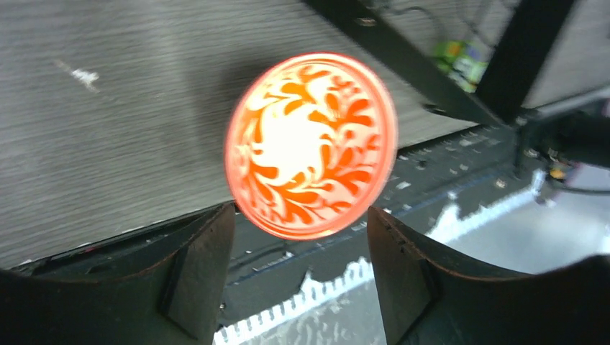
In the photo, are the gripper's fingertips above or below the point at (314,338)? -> above
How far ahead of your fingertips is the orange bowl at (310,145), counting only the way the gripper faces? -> 8.4 cm
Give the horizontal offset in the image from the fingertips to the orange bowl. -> right: 0.7 cm
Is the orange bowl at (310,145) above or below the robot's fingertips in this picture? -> above
